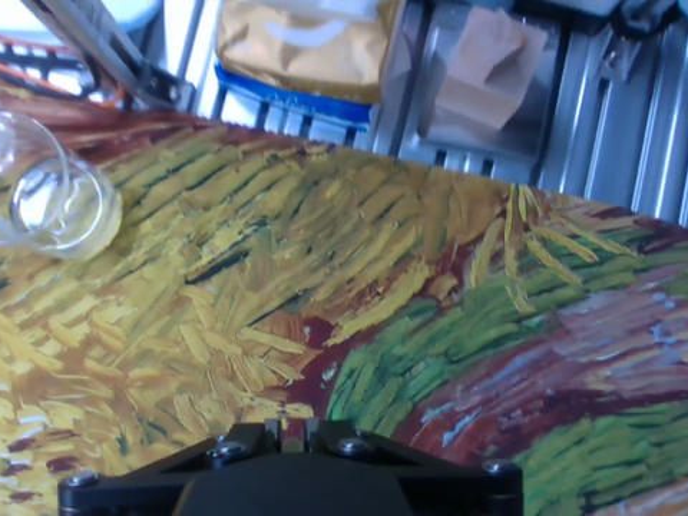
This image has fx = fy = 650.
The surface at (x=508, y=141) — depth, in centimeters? 54.3 centimeters
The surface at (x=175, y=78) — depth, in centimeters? 54.8 centimeters
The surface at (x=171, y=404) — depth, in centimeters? 52.5 centimeters
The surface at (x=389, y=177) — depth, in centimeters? 54.8 centimeters
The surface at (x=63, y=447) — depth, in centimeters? 52.0 centimeters
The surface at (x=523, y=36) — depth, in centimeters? 46.1 centimeters
